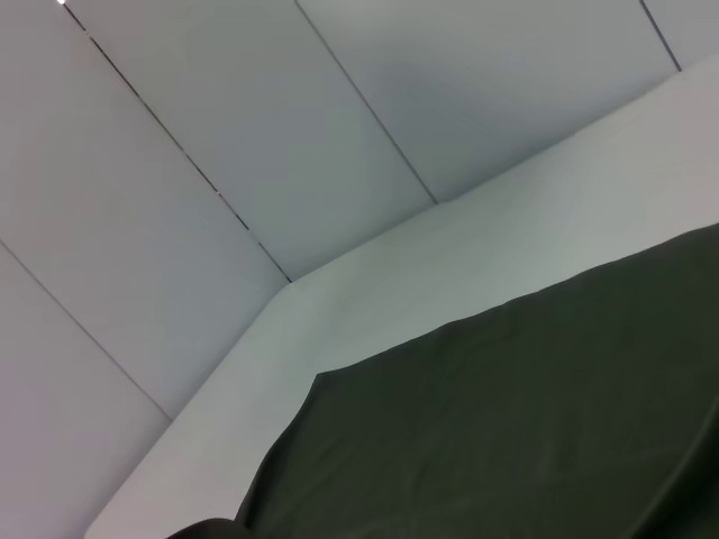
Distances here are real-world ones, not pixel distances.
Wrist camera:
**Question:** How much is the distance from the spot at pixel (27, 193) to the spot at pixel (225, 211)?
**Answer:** ~35.6 cm

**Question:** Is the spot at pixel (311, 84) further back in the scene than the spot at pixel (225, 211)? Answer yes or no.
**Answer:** no

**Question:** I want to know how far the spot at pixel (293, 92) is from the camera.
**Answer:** ~110.5 cm

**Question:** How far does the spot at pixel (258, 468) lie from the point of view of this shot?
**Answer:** ~67.9 cm

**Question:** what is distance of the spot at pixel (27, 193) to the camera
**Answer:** ~103.0 cm

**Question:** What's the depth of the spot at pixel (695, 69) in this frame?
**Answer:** ~85.9 cm

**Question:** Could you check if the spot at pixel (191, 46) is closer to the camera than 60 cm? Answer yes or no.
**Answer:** no

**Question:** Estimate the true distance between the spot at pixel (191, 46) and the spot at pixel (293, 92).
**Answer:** ~18.8 cm

